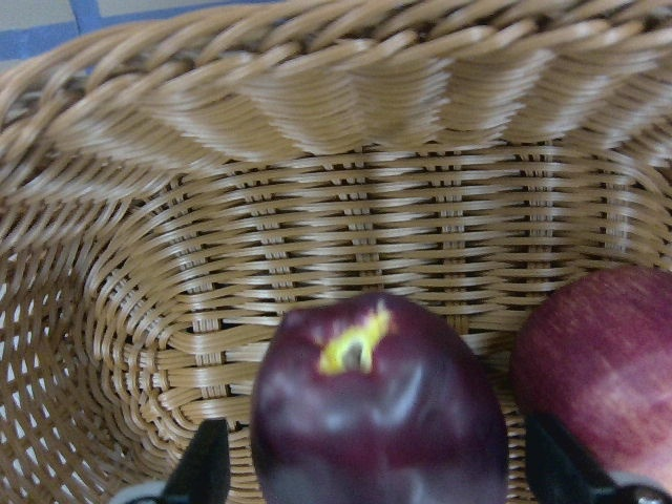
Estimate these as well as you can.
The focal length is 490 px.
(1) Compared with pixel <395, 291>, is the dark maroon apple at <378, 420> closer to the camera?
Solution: Yes
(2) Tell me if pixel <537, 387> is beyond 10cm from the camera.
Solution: Yes
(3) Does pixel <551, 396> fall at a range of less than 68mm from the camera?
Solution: No
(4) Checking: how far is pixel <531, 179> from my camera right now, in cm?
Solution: Around 17.3cm.
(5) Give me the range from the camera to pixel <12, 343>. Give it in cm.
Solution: 17.4cm.
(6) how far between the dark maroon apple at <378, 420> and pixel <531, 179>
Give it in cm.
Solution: Best guess: 10.0cm.
